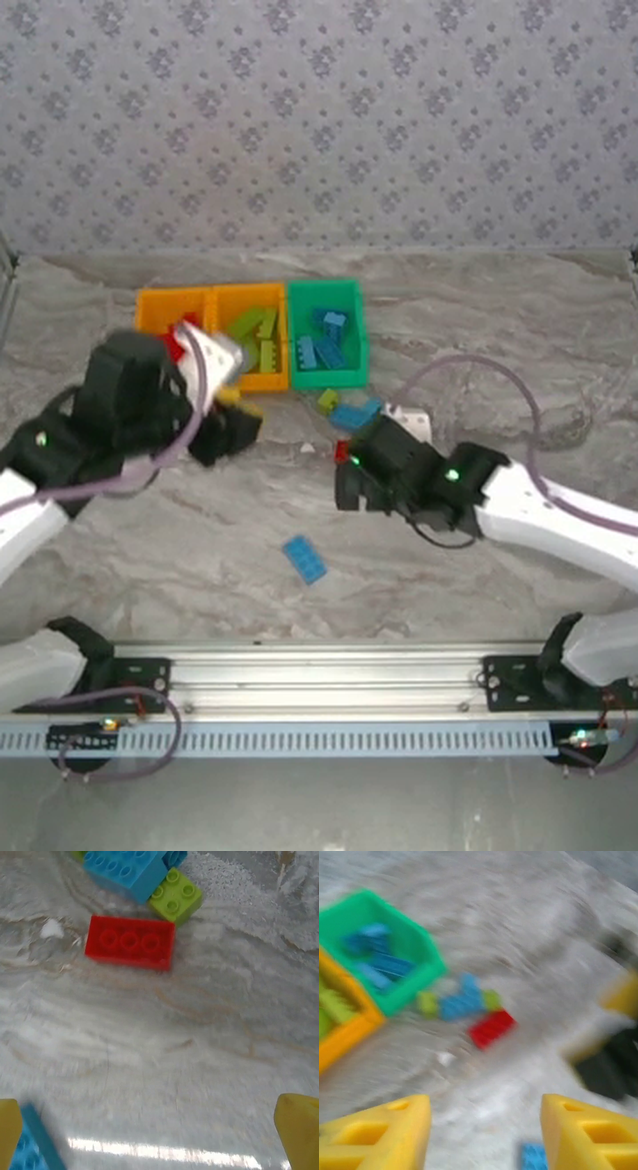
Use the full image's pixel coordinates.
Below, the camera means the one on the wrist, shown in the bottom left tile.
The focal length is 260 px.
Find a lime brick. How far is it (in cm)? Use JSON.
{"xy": [177, 896], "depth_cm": 19.0}
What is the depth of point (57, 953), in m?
0.223
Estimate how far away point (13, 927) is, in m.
0.232
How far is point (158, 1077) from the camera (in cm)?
20.1
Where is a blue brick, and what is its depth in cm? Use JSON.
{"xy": [127, 871], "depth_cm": 18.0}
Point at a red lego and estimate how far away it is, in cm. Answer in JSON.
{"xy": [129, 941], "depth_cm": 19.4}
